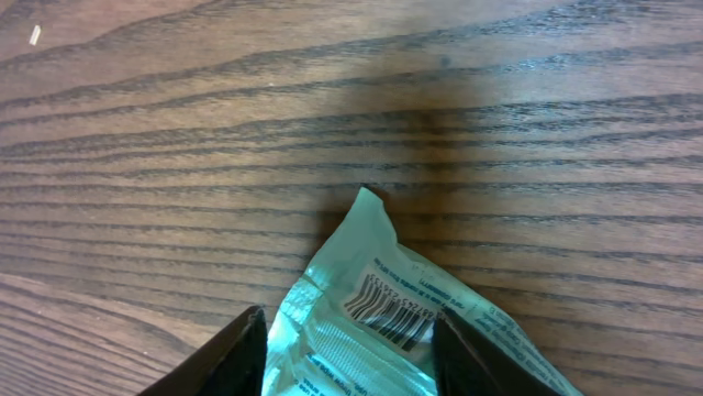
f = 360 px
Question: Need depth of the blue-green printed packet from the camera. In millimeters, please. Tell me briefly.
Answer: About 102 mm from the camera.

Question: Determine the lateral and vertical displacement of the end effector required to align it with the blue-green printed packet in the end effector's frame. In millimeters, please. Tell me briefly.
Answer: Adjust 1 mm right and 8 mm down.

